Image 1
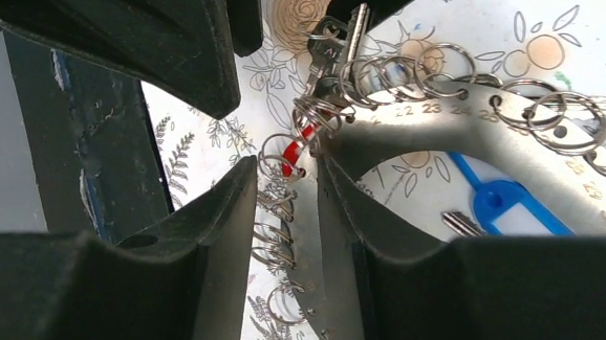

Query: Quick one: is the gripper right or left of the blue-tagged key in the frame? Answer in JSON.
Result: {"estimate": "left"}
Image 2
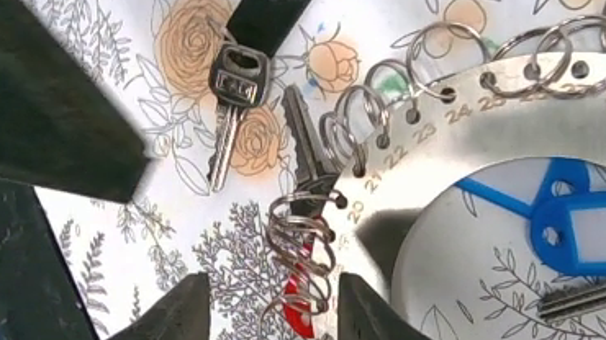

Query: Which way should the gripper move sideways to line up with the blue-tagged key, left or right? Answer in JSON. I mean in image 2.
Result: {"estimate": "right"}
